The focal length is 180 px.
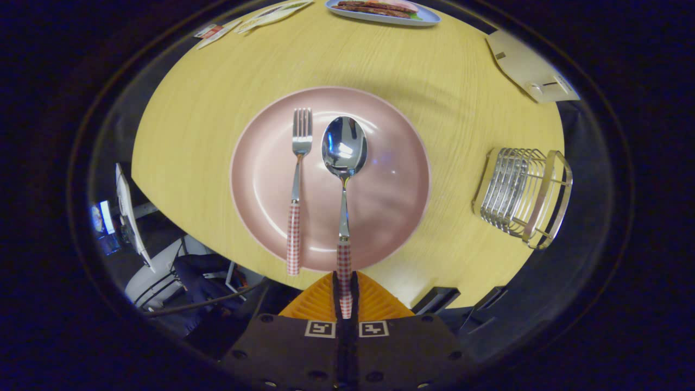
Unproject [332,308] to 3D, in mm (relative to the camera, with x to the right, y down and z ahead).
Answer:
(-11, 69, 84)

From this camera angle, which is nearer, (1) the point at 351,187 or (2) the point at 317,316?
(2) the point at 317,316

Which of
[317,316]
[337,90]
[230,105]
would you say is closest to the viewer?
[317,316]

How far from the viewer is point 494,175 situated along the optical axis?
14.1 cm

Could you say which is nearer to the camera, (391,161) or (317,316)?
(317,316)

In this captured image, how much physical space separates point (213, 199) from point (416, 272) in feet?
0.968

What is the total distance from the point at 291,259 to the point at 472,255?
22.6 centimetres

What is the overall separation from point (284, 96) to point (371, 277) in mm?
251

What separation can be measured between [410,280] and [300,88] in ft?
0.986

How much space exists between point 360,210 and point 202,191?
22.9 cm

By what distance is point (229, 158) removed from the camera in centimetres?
18.1

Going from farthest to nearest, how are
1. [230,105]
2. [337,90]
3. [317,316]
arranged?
1. [230,105]
2. [337,90]
3. [317,316]

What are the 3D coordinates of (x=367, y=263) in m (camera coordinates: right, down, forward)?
(0.016, 0.071, 0.173)

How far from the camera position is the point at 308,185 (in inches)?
6.86

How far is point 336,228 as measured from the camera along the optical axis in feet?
0.603

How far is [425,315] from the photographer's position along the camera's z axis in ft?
0.208

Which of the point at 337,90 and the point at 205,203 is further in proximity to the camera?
the point at 205,203

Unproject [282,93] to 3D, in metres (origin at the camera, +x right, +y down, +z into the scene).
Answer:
(-0.080, -0.145, 0.156)

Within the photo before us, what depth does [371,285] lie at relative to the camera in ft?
0.372

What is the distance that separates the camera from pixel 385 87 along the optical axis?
0.477ft

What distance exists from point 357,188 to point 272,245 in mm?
118

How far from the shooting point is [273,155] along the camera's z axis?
0.168 metres

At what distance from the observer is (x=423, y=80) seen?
0.137 metres
